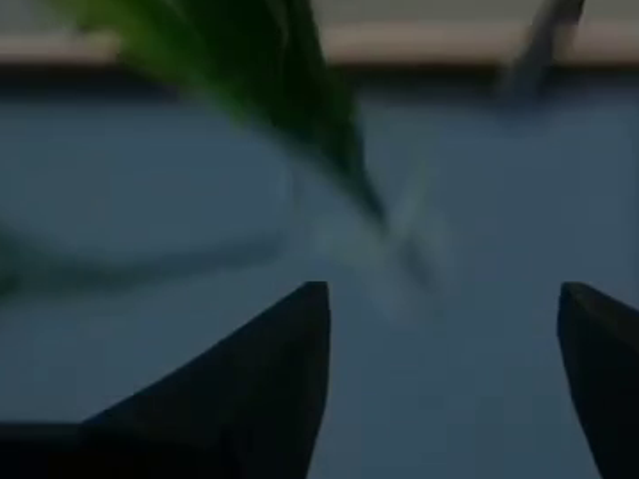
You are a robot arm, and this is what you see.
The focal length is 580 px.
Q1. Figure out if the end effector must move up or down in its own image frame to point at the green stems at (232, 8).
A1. Up.

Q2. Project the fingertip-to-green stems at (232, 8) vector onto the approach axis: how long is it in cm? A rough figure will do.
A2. 4 cm.

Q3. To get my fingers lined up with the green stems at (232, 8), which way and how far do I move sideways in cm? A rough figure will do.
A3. Left 5 cm.

